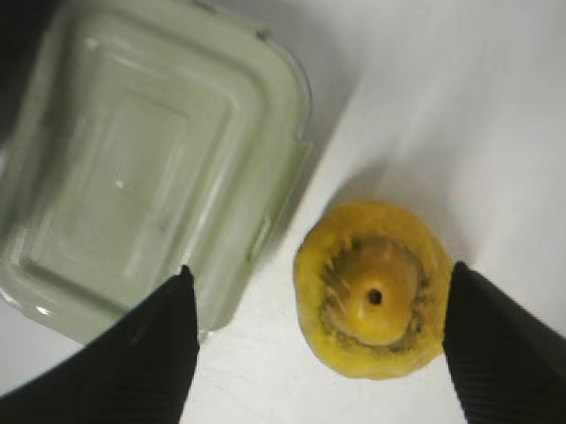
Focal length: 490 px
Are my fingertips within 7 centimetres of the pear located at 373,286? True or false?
True.
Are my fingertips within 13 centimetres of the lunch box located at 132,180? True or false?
True.
